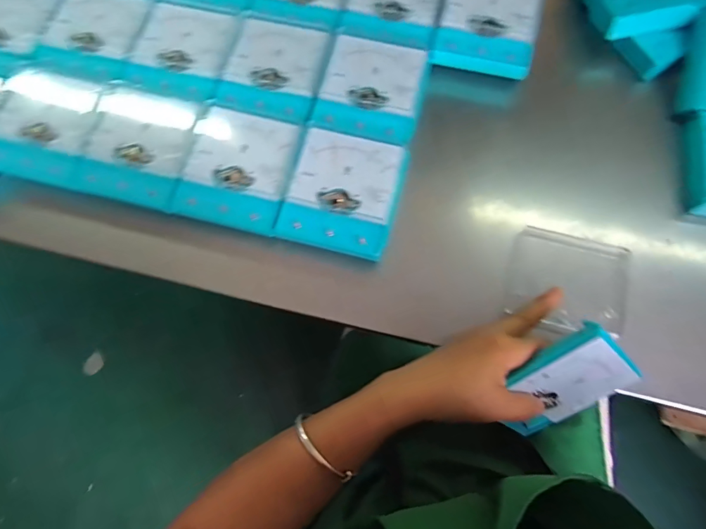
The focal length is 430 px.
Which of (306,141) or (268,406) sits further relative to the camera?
(268,406)

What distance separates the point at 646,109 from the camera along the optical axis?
0.451 m

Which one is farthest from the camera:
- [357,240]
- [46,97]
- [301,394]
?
[301,394]

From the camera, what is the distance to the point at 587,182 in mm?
497

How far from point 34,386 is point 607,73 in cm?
135.4

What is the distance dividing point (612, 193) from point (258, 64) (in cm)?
40.8

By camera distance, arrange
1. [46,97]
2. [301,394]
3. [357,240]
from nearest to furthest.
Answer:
1. [357,240]
2. [46,97]
3. [301,394]

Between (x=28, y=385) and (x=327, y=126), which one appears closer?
(x=327, y=126)

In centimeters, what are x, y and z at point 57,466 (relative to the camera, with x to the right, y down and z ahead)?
(-74.0, 50.6, 106.9)

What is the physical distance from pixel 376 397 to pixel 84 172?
0.344m

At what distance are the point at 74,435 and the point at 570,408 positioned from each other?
1.183 meters

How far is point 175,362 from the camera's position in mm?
1097

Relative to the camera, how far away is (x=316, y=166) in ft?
1.311

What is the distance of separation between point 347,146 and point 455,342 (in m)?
0.205

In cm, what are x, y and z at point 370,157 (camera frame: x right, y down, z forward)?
(1.6, -10.0, 39.8)

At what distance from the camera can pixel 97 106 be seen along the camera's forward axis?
1.376 ft

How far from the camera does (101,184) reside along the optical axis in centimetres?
40.8

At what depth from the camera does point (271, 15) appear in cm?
45.4

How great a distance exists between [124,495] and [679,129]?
1.318 m

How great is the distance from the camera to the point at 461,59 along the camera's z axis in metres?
0.440

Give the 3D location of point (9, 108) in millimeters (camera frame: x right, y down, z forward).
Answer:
(-343, -156, 427)

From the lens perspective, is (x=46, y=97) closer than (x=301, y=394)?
Yes

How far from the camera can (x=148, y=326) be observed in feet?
3.542
